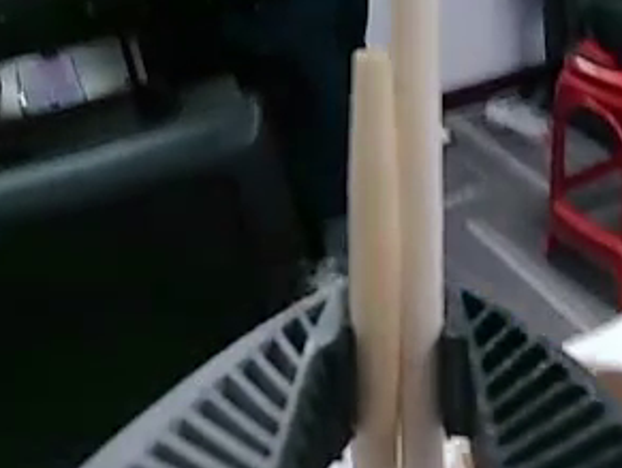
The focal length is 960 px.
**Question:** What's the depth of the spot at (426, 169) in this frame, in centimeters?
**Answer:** approx. 12 centimeters

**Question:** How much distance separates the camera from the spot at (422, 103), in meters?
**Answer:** approx. 0.12 meters

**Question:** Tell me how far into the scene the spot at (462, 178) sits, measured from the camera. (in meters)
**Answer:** approx. 2.57 meters

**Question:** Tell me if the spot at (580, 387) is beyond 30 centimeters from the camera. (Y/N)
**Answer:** N

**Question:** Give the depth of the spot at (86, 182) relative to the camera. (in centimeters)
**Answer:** approx. 62 centimeters

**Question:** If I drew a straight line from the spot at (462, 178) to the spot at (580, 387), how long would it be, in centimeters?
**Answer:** approx. 249 centimeters

